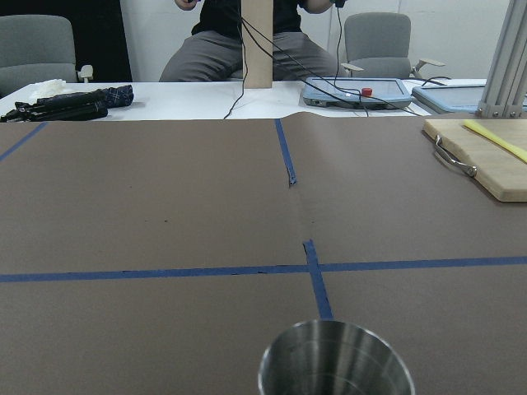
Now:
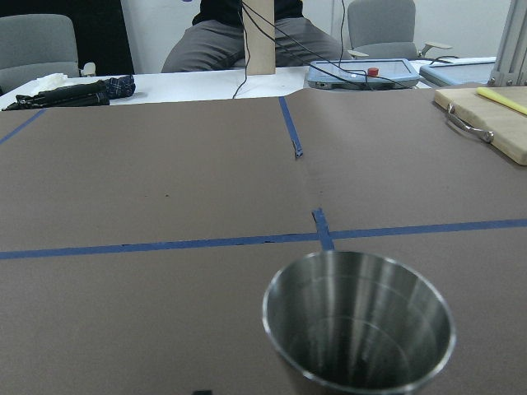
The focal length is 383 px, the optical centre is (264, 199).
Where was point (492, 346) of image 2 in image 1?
[462, 383]
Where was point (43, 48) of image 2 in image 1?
[41, 49]
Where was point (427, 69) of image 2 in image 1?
[420, 91]
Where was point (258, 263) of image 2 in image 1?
[251, 294]
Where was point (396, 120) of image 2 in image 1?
[386, 149]
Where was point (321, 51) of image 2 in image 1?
[317, 66]
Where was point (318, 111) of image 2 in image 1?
[312, 136]
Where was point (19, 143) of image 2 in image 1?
[21, 158]
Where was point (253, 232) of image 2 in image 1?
[247, 262]
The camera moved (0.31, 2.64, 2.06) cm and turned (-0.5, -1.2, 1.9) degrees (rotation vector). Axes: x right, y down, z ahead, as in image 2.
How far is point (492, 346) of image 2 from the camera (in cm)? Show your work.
Same point in image 1: (462, 383)
Lens distortion: small
Corrected for the turn = (462, 383) rotated by (0.5, 1.2, -1.9) degrees = (477, 374)
Parallax in y = 374 - 346 = 28 px
Pixels from centre = 374 - 199 = 175 px
Depth = (focal length * move down - pixels from centre * move ahead) / parallax = (383 * 2.64 - 175 * 2.06) / 28 = (1011.12 - 360.5) / 28 = 650.62 / 28 = 23.2 cm
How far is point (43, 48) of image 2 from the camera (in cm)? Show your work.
Same point in image 1: (41, 49)
Lens distortion: small
Corrected for the turn = (41, 49) rotated by (0.5, 1.2, -1.9) degrees = (46, 54)
Parallax in y = 54 - 48 = 6 px, too small to triangulate
Estimated depth ~ 206.5 cm
